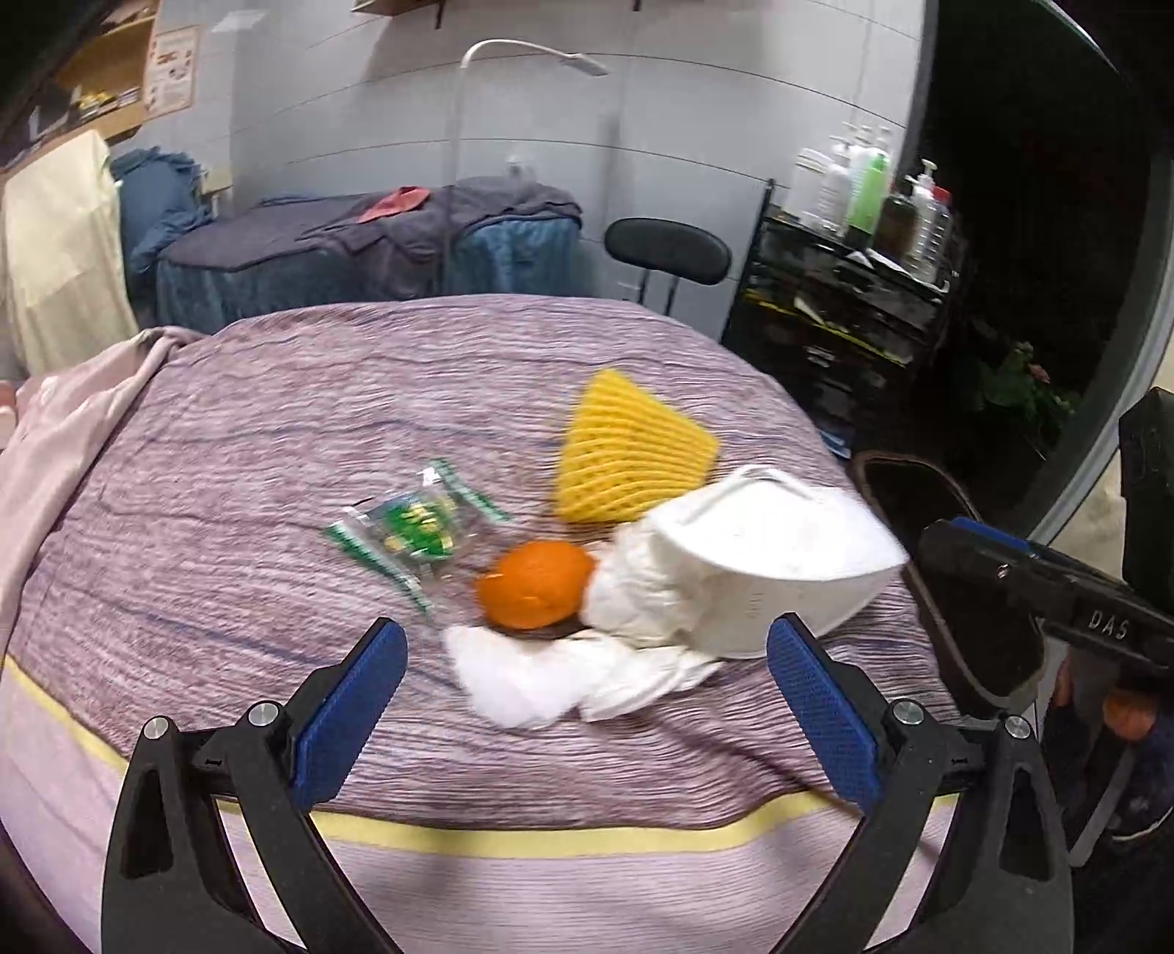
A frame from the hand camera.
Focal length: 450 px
Sanity check: how long is the orange peel really? Give it in inches. -> Roughly 2.3 inches at its longest.
i need the depth for the orange peel
Give it in inches. -> About 8.1 inches from the camera.
Looking at the picture, what's the actual width of the orange peel? Give it in inches. -> roughly 1.6 inches
What's the as-the-crow-flies distance from the purple striped bed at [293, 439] to the orange peel at [536, 583]? Give it in inches. -> roughly 7.9 inches
From the camera, how far is the white face mask? Give it in inches. -> About 6.7 inches from the camera.
